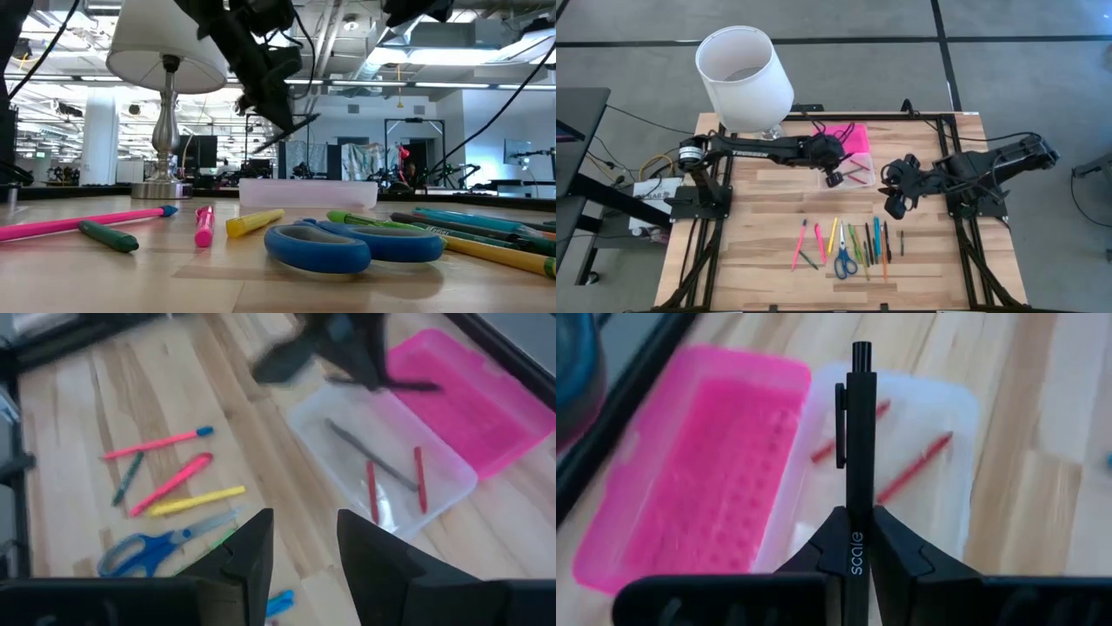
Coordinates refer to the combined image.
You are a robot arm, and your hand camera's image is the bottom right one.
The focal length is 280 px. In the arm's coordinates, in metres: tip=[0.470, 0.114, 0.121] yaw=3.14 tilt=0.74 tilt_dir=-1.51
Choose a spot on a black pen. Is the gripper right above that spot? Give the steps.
Black pen: pixel (859, 444)
Where the gripper would land: (862, 521)
Offset right in the image ≈ -0.001 m
Offset up in the image ≈ 0.021 m
Image right, in the arm's axes = (cos(yaw), sin(yaw)) = (cos(3.14), sin(3.14)) = (-1.000, 0.002)
Image up, in the arm's axes = (-sin(yaw), cos(yaw)) = (-0.002, -1.000)
Move = offset right * image right + offset up * image up = -0.001 * (-1.000, 0.002) + 0.021 * (-0.002, -1.000) = (0.001, -0.021) m
Target = tip + move = (0.470, 0.114) + (0.001, -0.021) = (0.471, 0.093) m
Length of the move = sqrt(0.001^2 + (-0.021)^2) = 0.021 m
Lined up (within 0.02 m)? 0.021 >= 0.02, so no
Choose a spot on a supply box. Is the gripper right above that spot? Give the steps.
Supply box: pixel (921, 434)
Where the gripper would land: (862, 521)
Offset right in the image ≈ 0.058 m
Offset up in the image ≈ 0.100 m
Image right, in the arm's axes = (cos(yaw), sin(yaw)) = (cos(3.14), sin(3.14)) = (-1.000, 0.002)
Image up, in the arm's axes = (-sin(yaw), cos(yaw)) = (-0.002, -1.000)
Move = offset right * image right + offset up * image up = 0.058 * (-1.000, 0.002) + 0.100 * (-0.002, -1.000) = (-0.058, -0.100) m
Target = tip + move = (0.470, 0.114) + (-0.058, -0.100) = (0.412, 0.014) m
Length of the move = sqrt((-0.058)^2 + (-0.100)^2) = 0.116 m
Lined up (within 0.02 m)? 0.116 >= 0.02, so no
